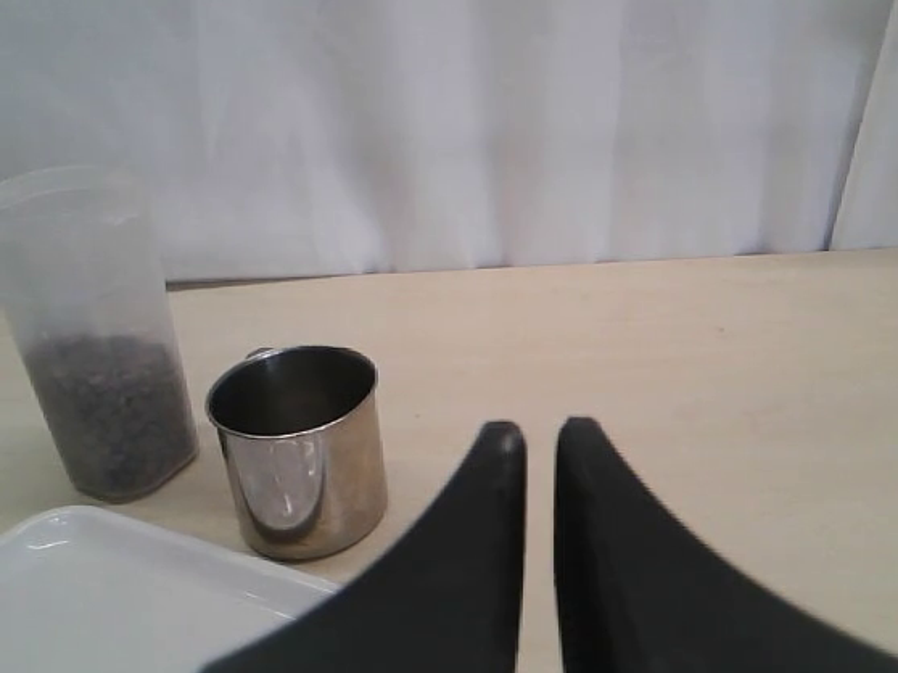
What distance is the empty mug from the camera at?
15 inches
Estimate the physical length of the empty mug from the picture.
4 inches
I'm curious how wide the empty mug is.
3 inches
